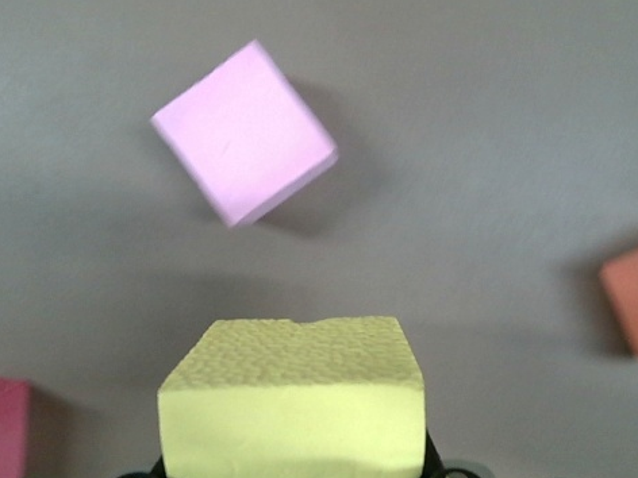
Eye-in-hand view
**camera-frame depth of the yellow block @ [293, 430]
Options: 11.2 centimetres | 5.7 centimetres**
11.2 centimetres

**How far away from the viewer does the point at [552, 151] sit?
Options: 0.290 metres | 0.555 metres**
0.290 metres

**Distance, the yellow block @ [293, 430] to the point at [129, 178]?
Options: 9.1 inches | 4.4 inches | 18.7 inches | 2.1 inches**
9.1 inches

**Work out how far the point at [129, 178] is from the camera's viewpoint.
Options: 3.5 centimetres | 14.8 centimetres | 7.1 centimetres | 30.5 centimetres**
30.5 centimetres

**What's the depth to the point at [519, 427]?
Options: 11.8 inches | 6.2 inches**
11.8 inches

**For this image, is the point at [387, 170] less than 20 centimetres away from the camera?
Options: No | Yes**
No

